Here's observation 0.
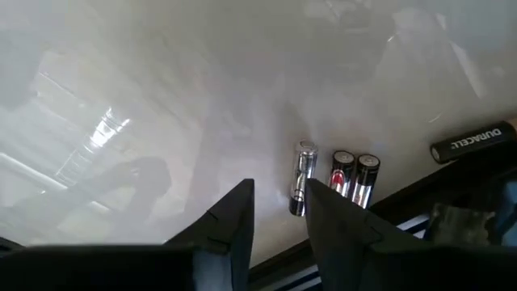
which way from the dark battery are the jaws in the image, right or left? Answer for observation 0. left
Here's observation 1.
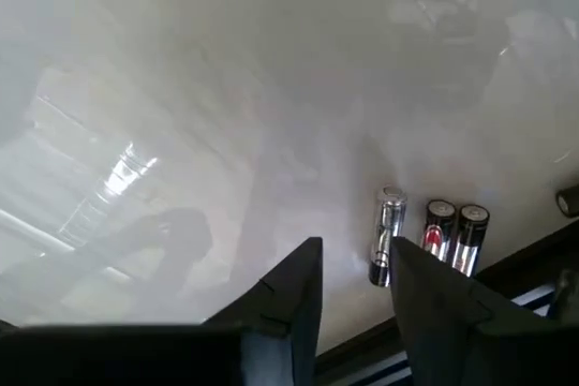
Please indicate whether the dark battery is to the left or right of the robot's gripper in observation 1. right
